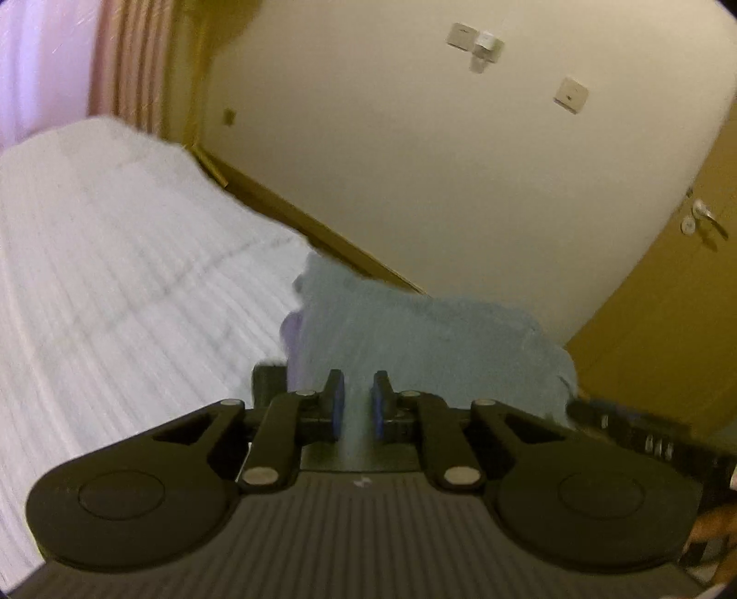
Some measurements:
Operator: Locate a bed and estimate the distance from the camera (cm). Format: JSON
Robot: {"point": [115, 258], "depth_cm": 40.3}
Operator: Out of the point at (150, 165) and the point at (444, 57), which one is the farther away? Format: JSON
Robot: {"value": "point at (444, 57)"}
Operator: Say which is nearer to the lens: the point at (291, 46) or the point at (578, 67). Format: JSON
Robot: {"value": "point at (578, 67)"}
